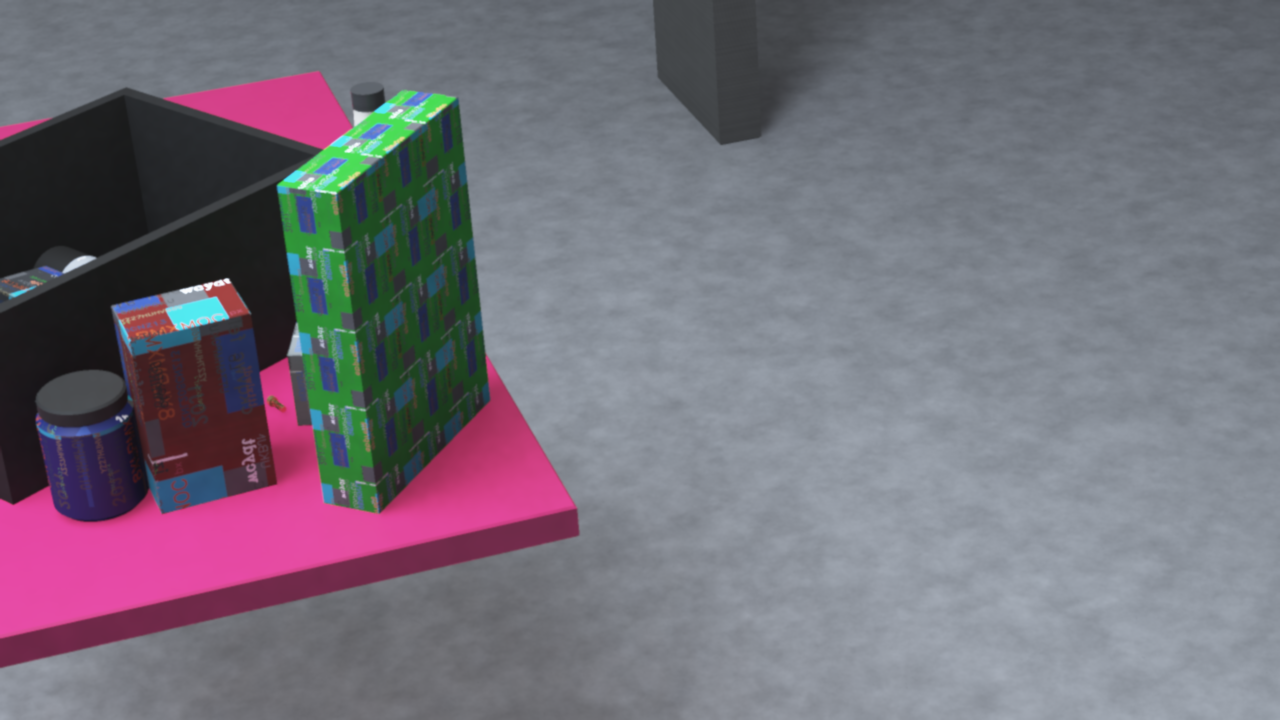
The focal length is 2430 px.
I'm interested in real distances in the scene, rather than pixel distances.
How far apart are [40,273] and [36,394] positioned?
0.26 m

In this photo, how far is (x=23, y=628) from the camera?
1.87 m

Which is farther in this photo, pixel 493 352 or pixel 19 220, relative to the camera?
pixel 493 352

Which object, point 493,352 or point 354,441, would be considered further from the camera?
point 493,352

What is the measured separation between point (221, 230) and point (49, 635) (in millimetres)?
422

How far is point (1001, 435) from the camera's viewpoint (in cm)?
376.7

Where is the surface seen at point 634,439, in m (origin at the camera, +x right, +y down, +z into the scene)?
(-0.009, 0.125, 3.828)

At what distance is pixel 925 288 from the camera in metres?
4.22

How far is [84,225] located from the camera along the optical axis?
237.4 cm

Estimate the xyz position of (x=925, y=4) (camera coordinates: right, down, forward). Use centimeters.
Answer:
(63.8, -79.5, 543.5)

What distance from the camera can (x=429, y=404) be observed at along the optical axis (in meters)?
2.03

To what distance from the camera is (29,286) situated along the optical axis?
2.22 m

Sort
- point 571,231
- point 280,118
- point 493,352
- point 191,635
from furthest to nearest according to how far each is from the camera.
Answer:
point 571,231, point 493,352, point 191,635, point 280,118

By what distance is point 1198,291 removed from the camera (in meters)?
4.15

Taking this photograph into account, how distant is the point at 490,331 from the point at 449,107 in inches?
86.78

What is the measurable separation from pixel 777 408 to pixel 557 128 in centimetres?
125.5

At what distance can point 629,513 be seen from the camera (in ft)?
11.93

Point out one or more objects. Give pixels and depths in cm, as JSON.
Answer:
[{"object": "jar", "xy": [91, 446], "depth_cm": 195.7}]
